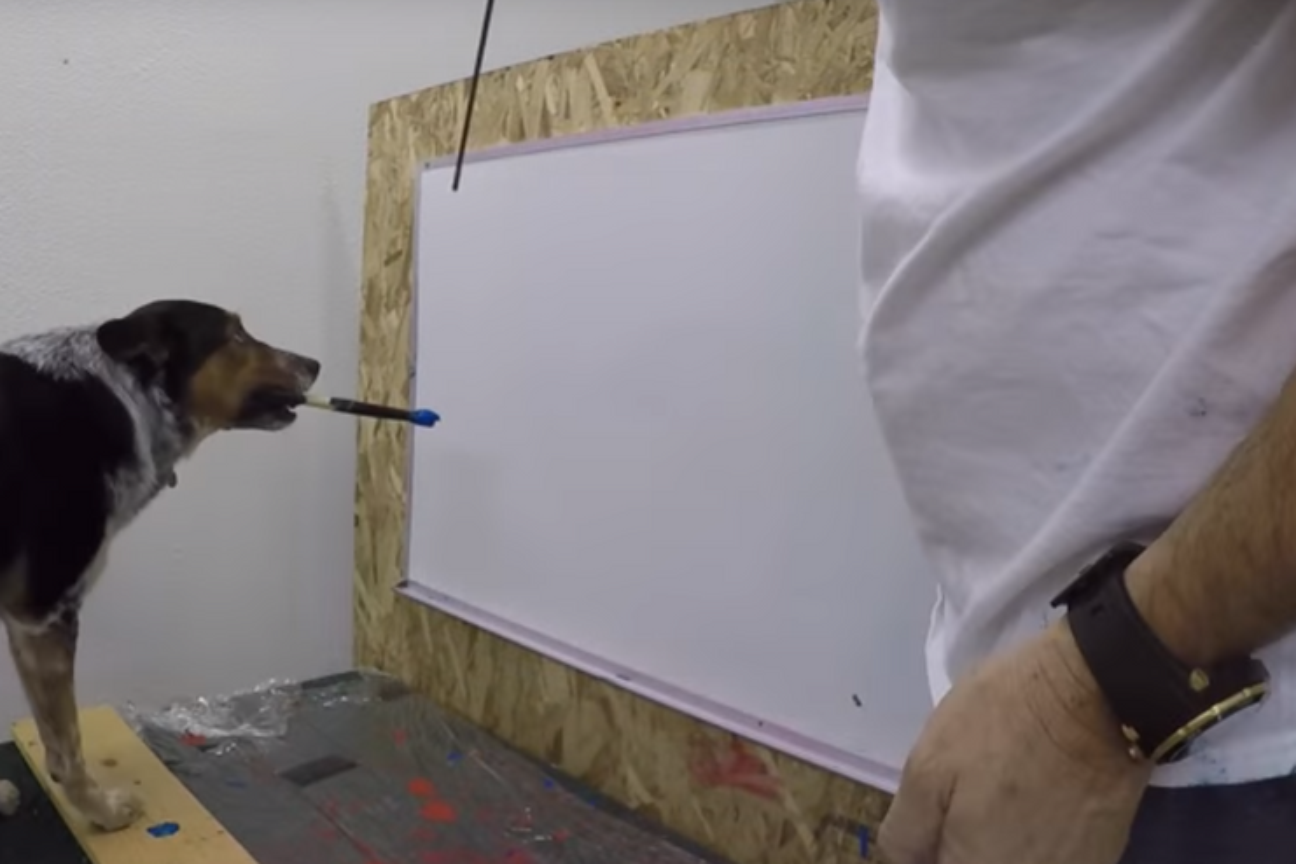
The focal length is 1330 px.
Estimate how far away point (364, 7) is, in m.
1.641
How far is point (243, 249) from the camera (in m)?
1.597
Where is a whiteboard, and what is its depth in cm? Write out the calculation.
Position in the image: (672, 429)
Edges: (553, 144), (815, 763)
Span in pixels = sqrt((815 - 553)**2 + (763 - 144)**2) = 672 px
Real span ~ 58.2 cm
Depth = focal length * real span / span in pixels = 1330 * 58.2 / 672 = 115.2 cm
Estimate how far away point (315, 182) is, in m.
1.635
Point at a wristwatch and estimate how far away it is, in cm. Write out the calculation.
Position in the image: (1151, 667)
Edges: (1073, 583), (1209, 728)
Span in pixels = sqrt((1209 - 1073)**2 + (728 - 583)**2) = 199 px
Real span ~ 7.3 cm
Depth = focal length * real span / span in pixels = 1330 * 7.3 / 199 = 48.8 cm
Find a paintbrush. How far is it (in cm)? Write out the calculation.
Position in the image: (373, 410)
Edges: (305, 401), (438, 420)
Span in pixels = sqrt((438 - 305)**2 + (420 - 401)**2) = 134 px
Real span ~ 14.7 cm
Depth = focal length * real span / span in pixels = 1330 * 14.7 / 134 = 145.9 cm
